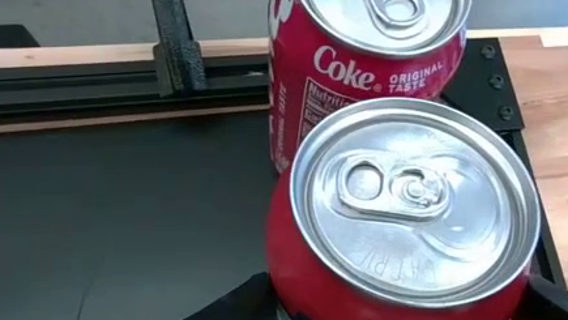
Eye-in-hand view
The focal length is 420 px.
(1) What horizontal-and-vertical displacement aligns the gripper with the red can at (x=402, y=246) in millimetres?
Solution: right 1 millimetre, then up 20 millimetres
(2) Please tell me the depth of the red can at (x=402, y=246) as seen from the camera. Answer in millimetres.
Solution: about 87 millimetres
